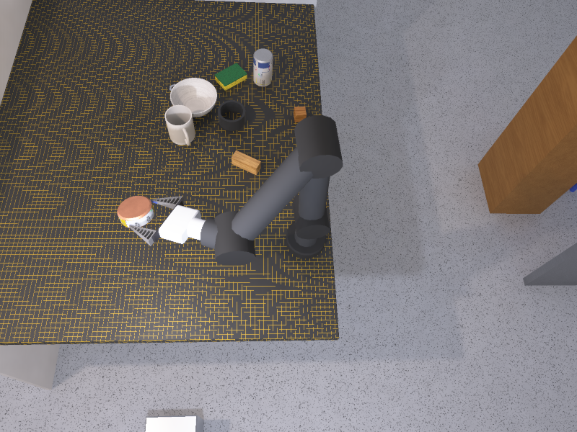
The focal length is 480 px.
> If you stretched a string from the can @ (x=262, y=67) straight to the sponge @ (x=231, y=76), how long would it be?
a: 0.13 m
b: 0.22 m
a
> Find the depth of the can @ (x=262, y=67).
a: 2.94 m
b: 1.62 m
b
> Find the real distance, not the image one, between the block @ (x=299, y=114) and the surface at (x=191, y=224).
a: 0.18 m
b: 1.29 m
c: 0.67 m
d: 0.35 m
c
